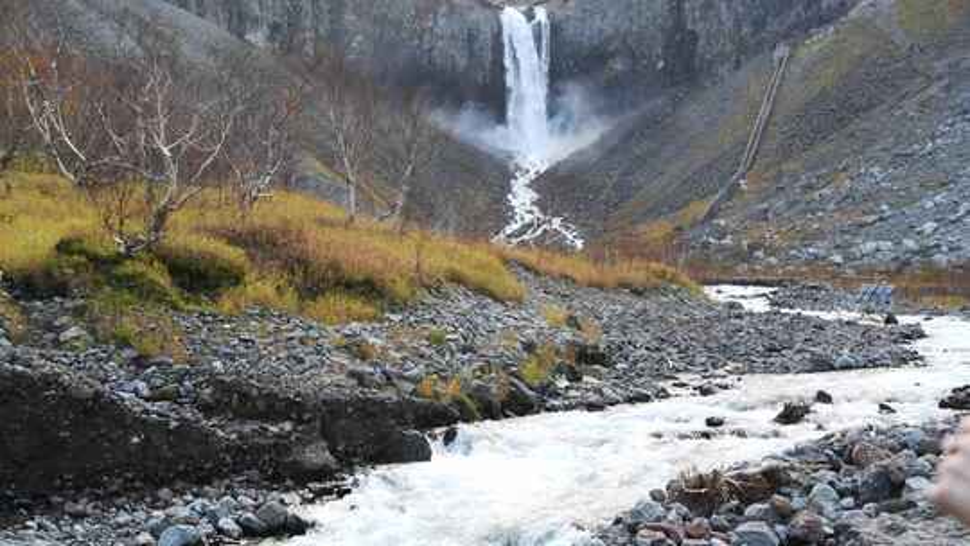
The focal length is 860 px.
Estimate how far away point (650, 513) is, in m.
8.312
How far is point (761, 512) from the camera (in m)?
7.850
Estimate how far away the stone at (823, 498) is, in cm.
799.2
